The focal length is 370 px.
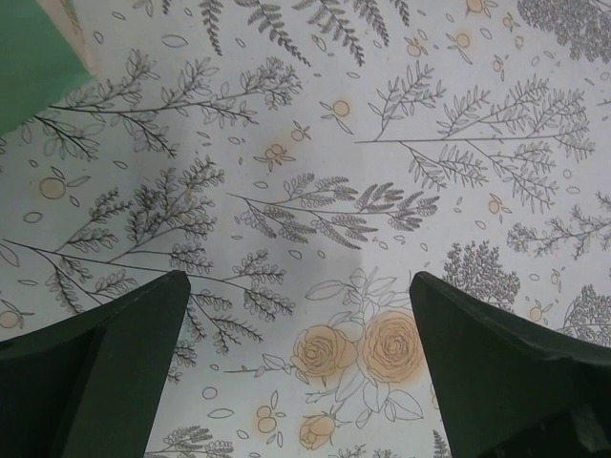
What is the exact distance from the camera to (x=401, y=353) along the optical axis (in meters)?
0.198

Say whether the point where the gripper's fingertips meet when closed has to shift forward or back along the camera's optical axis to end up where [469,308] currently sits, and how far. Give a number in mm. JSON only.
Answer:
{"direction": "back", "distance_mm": 47}

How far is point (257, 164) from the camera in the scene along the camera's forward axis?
175mm

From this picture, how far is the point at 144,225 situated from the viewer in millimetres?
161

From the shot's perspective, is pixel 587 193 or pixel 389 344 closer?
pixel 389 344

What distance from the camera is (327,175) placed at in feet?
0.608

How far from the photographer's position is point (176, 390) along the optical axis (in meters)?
0.164

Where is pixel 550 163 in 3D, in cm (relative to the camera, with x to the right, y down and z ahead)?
(15.1, -4.4, 22.8)

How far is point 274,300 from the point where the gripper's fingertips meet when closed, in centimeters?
3.3

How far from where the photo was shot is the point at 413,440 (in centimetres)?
20.0

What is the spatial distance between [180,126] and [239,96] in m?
0.030

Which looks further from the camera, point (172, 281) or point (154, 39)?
point (154, 39)

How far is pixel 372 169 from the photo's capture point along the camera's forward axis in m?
0.193

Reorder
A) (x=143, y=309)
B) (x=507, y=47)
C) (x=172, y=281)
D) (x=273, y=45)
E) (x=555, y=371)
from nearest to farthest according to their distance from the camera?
(x=555, y=371) → (x=143, y=309) → (x=172, y=281) → (x=273, y=45) → (x=507, y=47)

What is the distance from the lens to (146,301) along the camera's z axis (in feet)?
0.365

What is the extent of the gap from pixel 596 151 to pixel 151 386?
0.288 m

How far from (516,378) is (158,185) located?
5.83 inches

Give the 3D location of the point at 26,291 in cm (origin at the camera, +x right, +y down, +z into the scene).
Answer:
(-11.3, 2.3, 14.8)

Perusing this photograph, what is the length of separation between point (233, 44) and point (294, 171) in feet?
0.214

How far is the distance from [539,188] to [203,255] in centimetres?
20.2

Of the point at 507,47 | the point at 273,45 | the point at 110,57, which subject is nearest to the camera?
the point at 110,57

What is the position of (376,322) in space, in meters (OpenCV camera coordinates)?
(0.036, 0.046, 0.193)

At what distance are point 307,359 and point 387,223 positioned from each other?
8.0 cm

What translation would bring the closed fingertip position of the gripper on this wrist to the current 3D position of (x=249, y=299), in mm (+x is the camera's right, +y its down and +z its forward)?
(-23, 12, 25)

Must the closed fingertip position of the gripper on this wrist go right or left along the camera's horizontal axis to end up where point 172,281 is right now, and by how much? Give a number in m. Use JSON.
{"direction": "left", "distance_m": 0.045}

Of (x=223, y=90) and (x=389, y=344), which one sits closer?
(x=223, y=90)

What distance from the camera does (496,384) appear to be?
0.085m
